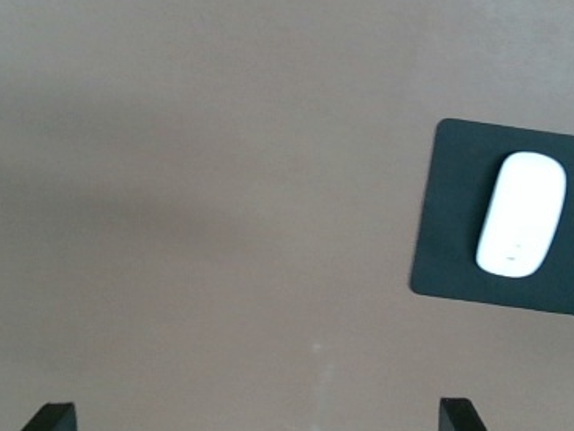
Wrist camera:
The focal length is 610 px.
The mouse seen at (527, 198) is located 0.413 metres from the end effector's fingertips.
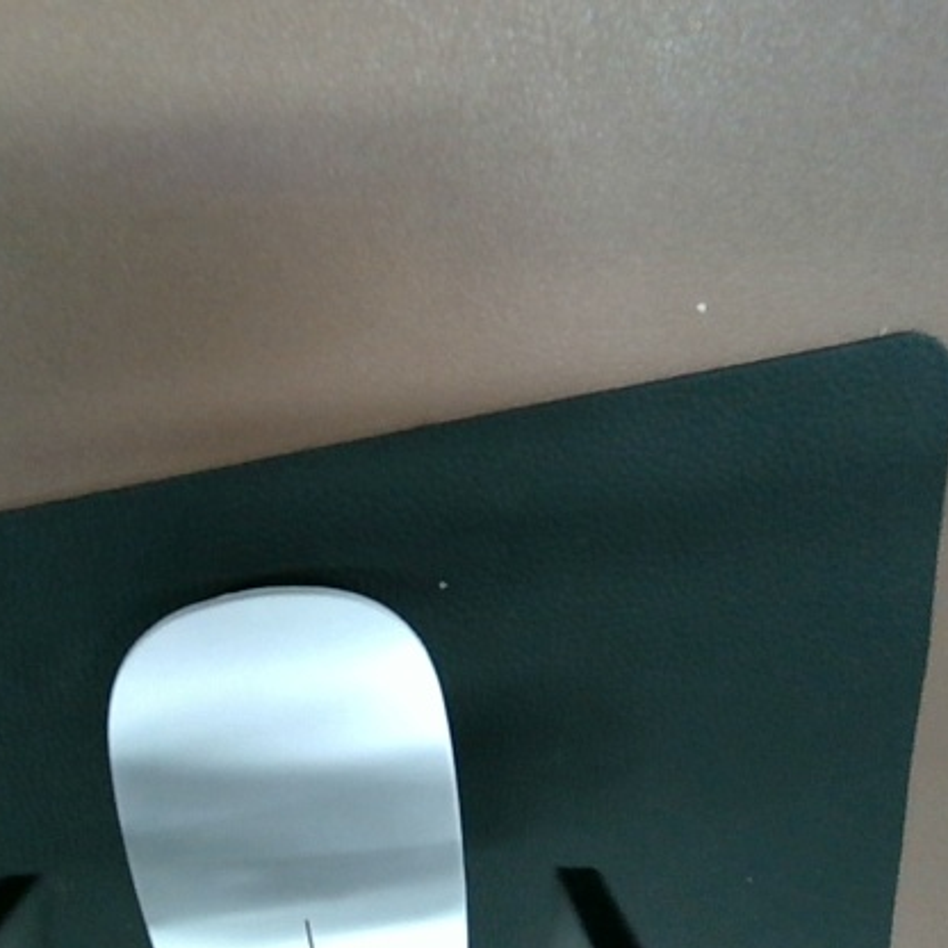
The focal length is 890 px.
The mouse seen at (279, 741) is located 0.036 metres from the end effector's fingertips.
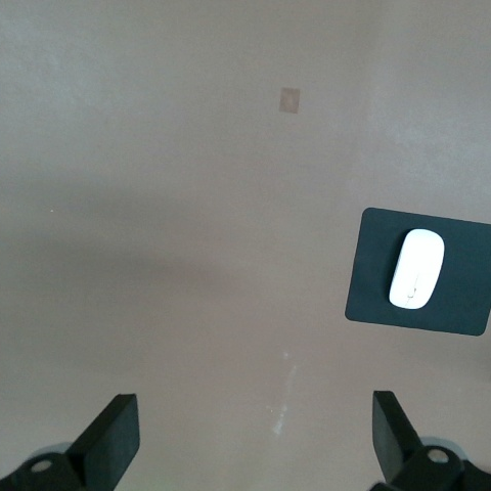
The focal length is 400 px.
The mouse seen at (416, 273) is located 0.414 metres from the end effector's fingertips.
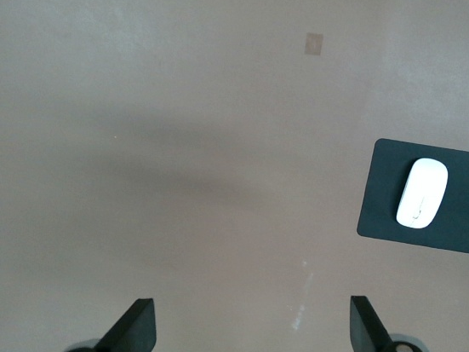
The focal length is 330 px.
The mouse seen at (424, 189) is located 0.411 metres from the end effector's fingertips.
